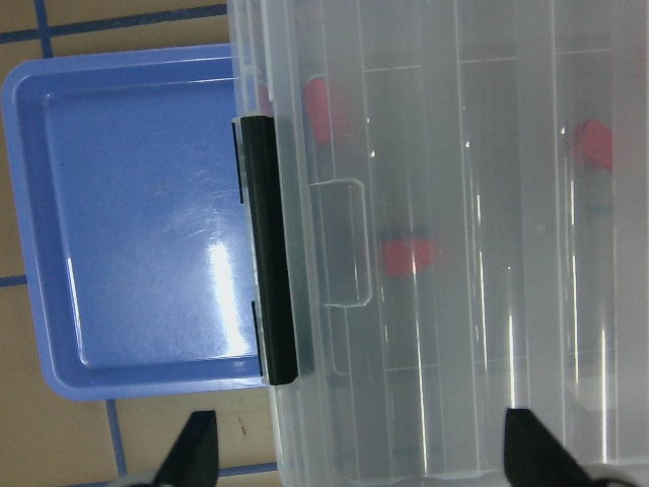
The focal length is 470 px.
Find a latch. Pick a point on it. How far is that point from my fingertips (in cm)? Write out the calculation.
Where the fingertips would meet: pixel (363, 414), depth ≈ 16.0 cm
Latch: pixel (270, 255), depth ≈ 30.6 cm
Forward = object depth - fingertip depth = 30.6 - 16.0 = 14.6 cm
Right of the fingertips ≈ -5.0 cm
Down from the fingertips ≈ -5.1 cm
Distance = √(forward² + right² + down²) = √(14.6² + (-5.0)² + (-5.1)²) = 16.3 cm
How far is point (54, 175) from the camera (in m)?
0.47
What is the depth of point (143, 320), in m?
0.48
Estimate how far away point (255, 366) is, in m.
0.48
